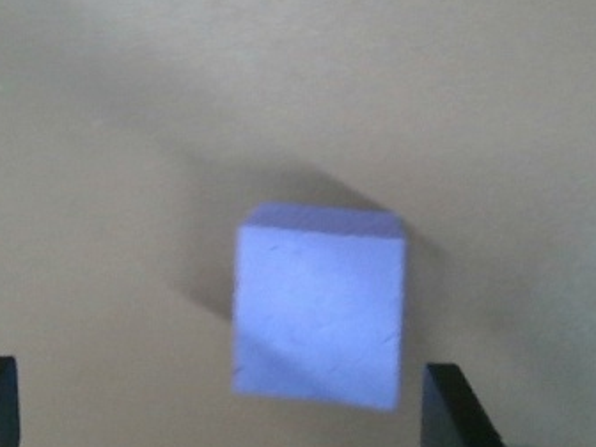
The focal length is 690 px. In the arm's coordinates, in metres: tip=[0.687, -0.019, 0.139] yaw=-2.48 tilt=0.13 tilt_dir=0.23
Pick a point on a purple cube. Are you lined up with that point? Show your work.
Purple cube: at (321, 305)
Spot straight below the gripper: (263, 302)
Error right in the image ≈ 0.021 m
Error up in the image ≈ -0.001 m
Image right, in the arm's axes = (cos(yaw), sin(yaw)) = (cos(-2.48), sin(-2.48)) = (-0.789, -0.614)
Image up, in the arm's axes = (-sin(yaw), cos(yaw)) = (0.614, -0.789)
Move = error right × image right + error up × image up = 0.021 × (-0.789, -0.614) + (-0.001) × (0.614, -0.789) = (-0.017, -0.012) m
New position = tip + move = (0.687, -0.019) + (-0.017, -0.012) = (0.670, -0.031) m
Length of the move = √((-0.017)² + (-0.012)²) = 0.021 m
Lined up (within 0.02 m)? 0.021 ≥ 0.02, so no
